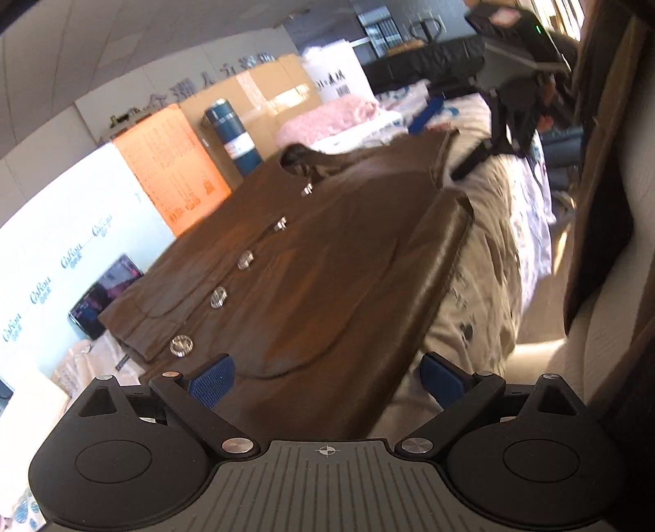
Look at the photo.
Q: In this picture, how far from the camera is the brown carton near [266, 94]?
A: The depth is 72.3 cm.
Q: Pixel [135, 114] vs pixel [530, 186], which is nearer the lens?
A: The nearer one is pixel [530, 186].
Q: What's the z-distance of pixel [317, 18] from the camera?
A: Somewhere near 423.6 cm.
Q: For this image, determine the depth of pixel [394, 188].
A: About 26.1 cm from the camera.
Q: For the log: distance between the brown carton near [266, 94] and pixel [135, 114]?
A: It comes to 357.7 cm.
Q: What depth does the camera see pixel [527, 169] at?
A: The camera is 44.3 cm from pixel [527, 169].
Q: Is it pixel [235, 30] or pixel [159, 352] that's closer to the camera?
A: Pixel [159, 352] is closer to the camera.
